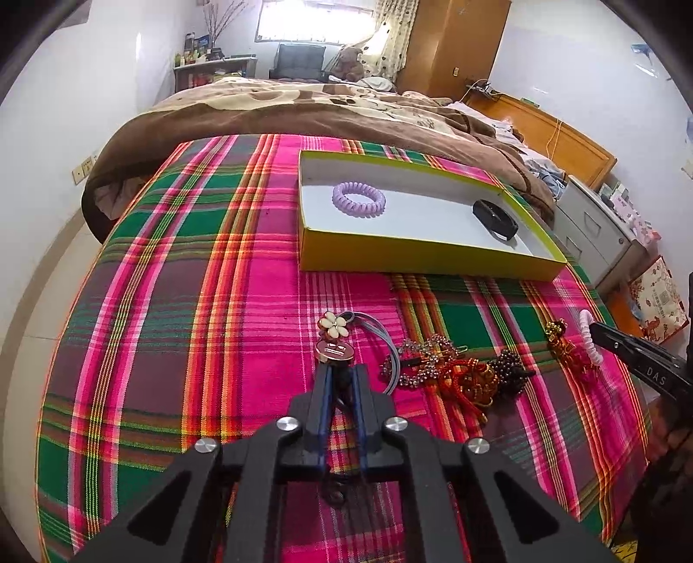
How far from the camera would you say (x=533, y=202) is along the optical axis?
78.3 centimetres

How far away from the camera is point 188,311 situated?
142 mm

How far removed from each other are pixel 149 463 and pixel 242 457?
0.074 metres

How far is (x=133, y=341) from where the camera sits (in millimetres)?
121

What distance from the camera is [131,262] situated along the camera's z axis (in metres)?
0.154

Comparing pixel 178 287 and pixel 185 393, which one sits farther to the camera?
pixel 178 287

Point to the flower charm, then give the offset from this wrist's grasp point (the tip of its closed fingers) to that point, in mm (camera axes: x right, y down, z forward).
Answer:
(332, 336), offset (-5, -17, 6)

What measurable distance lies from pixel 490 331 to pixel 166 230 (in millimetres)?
271

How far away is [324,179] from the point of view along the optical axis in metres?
0.264

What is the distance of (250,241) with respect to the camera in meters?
0.189

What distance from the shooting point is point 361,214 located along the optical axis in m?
0.231

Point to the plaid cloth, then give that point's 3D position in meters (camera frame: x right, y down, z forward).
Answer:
(195, 303), at (-0.092, 0.001, 0.146)

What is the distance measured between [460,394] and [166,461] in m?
0.155

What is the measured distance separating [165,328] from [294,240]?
0.114 meters

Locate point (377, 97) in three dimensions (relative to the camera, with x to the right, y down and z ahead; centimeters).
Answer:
(17.8, -107.5, 108.2)

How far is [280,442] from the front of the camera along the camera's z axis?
69 mm

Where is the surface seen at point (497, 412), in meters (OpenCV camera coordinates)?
(0.096, 0.069, 0.135)

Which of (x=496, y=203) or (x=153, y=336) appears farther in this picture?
(x=496, y=203)

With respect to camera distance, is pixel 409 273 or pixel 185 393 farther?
pixel 409 273
